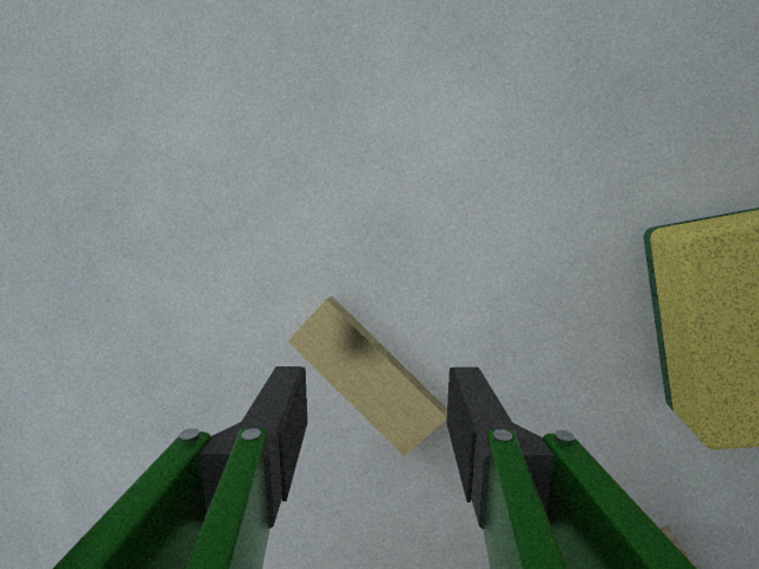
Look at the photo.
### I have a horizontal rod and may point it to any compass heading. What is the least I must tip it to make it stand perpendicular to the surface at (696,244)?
88°.

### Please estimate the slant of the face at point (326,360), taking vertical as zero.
90°.

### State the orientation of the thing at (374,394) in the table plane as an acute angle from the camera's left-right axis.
43°.

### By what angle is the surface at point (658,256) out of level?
89°.

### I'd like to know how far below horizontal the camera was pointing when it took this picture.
74°.

